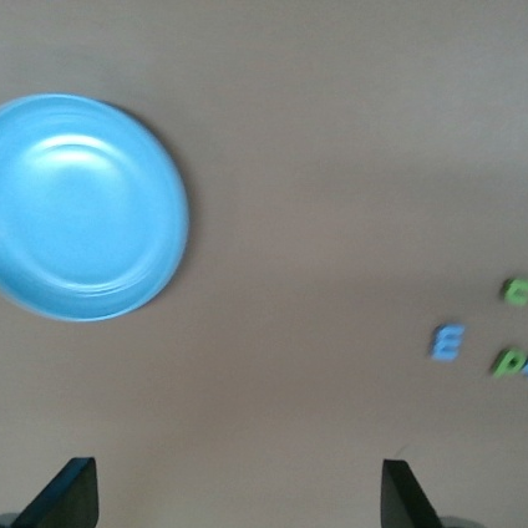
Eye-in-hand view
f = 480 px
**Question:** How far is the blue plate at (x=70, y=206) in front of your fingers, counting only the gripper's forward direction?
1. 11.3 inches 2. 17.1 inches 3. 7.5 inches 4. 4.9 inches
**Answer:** 1

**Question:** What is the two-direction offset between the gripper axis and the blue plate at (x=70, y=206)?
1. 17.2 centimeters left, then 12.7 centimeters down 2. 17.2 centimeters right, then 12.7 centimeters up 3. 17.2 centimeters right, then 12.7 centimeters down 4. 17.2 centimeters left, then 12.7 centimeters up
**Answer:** 4

